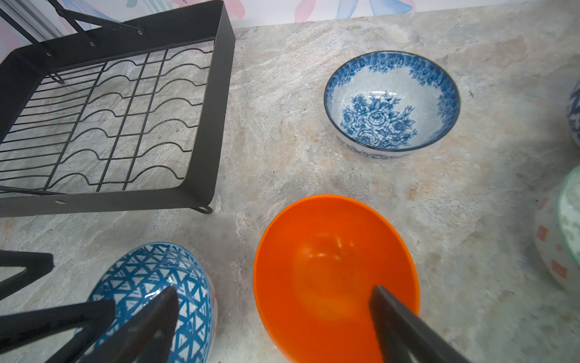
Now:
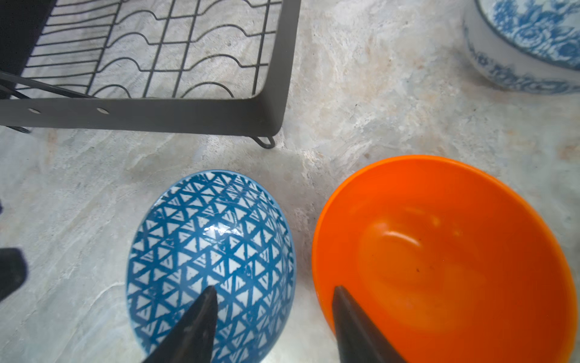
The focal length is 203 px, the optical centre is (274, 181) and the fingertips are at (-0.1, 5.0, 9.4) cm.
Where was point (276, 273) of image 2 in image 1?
[211, 325]
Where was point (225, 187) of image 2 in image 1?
[164, 255]
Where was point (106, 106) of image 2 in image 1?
[64, 199]
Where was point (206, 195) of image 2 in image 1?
[149, 263]
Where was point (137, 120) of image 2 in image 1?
[91, 207]
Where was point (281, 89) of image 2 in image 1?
[208, 172]
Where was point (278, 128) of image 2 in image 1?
[210, 199]
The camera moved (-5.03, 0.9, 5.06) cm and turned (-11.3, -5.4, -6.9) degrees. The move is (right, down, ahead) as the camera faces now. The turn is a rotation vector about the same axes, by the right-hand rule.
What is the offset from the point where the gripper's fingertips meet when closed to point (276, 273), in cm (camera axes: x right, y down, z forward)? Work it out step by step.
Match in image 1: (211, 325)
Lens distortion: small
Corrected for the turn = (211, 325) rotated by (11.3, 5.4, 6.9) degrees = (224, 263)
Disparity in x = 224 - 276 = -52 px
Pixels from centre = 224 - 274 = -50 px
Depth = (focal length · move right - pixels from centre · move ahead) / disparity = (203 · (-5.03) - (-50) · 5.06) / (-52) = (-1021.09 - (-253)) / (-52) = -768.09 / (-52) = 14.8 cm
Right of the camera ≈ 0.1 cm
Down from the camera ≈ 6.3 cm
Offset = (right, down, depth) - fingertips = (0.1, 6.3, 14.8) - (-0.1, 5.0, 9.4) = (0.2, 1.3, 5.4) cm
Would the fingertips close on that exact spot? no
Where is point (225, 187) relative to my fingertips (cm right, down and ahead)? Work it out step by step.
Match in image 1: (164, 255)
Lens distortion: small
Corrected for the turn = (164, 255) rotated by (11.3, 5.4, 6.9) degrees = (187, 199)
Disparity in x = 187 - 225 = -38 px
Pixels from centre = 187 - 274 = -87 px
Depth = (focal length · move right - pixels from centre · move ahead) / disparity = (203 · (-5.03) - (-87) · 5.06) / (-38) = (-1021.09 - (-440.22)) / (-38) = -580.87 / (-38) = 15.3 cm
Right of the camera = (x - centre x) · depth / focal length = (225 - 274) · 15.3 / 203 = -3.7 cm
Down from the camera = (y - centre y) · depth / focal length = (187 - 181) · 15.3 / 203 = 0.5 cm
Offset = (right, down, depth) - fingertips = (-3.7, 0.5, 15.3) - (-0.1, 5.0, 9.4) = (-3.6, -4.5, 5.9) cm
Would the fingertips close on that exact spot? no
